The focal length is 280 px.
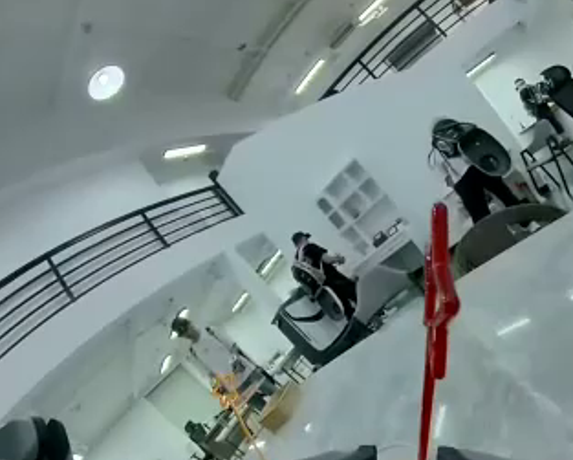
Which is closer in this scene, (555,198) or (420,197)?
(555,198)

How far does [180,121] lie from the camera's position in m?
6.350

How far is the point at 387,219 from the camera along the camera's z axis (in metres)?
3.749

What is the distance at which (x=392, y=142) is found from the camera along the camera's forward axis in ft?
11.492

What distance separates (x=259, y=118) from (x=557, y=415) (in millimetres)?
8560

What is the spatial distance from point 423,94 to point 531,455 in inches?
153.28

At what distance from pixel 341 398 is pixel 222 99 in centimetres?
802.1

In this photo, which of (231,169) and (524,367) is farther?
(231,169)

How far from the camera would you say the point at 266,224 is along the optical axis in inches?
200.29

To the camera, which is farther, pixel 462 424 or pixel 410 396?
pixel 410 396

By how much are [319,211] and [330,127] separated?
1217 mm

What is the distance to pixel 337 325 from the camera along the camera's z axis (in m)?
3.587

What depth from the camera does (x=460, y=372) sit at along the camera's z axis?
0.266m

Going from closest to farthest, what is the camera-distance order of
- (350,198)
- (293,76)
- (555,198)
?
(555,198) → (350,198) → (293,76)

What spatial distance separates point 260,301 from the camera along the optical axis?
14.555ft

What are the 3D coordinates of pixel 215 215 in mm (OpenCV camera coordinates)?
(-1259, -274, 5322)

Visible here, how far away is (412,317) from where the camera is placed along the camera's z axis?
568 millimetres

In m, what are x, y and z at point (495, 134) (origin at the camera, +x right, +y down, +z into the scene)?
(2.310, -1.322, 2.737)

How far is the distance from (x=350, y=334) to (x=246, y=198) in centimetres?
297.1

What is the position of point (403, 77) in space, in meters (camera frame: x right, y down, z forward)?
(1.297, -2.010, 3.304)

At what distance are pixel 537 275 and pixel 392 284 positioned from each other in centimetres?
156.5

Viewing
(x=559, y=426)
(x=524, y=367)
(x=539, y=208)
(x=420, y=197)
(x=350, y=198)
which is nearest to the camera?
(x=559, y=426)

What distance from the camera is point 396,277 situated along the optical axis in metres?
1.741
